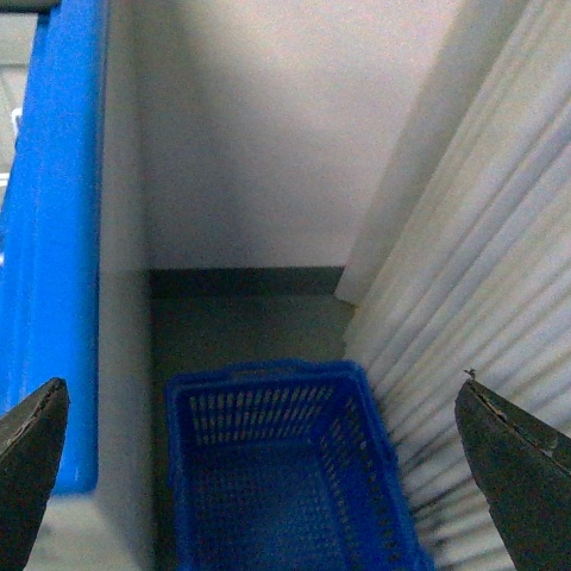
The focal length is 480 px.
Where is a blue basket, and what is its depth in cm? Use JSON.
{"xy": [283, 472], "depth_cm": 81.2}
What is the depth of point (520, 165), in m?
0.46
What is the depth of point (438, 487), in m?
0.63
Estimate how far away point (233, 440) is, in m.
0.81
